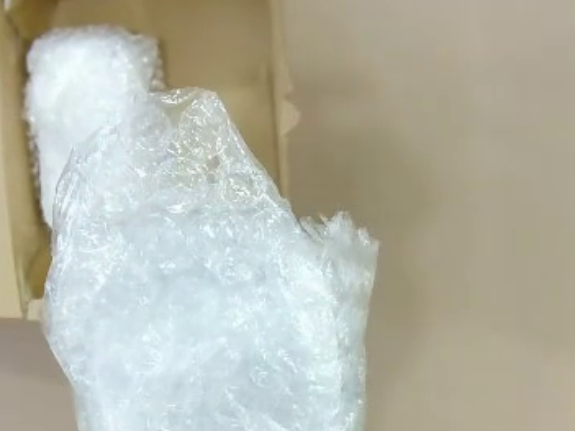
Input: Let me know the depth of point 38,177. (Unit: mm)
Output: Approximately 399 mm.
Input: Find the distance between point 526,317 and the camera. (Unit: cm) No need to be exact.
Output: Approximately 44 cm.
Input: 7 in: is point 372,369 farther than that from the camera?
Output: Yes.
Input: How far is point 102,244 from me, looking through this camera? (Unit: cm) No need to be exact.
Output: Approximately 11 cm.
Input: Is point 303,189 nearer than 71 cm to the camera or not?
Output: Yes.
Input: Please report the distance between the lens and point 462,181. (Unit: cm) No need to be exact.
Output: Approximately 44 cm.
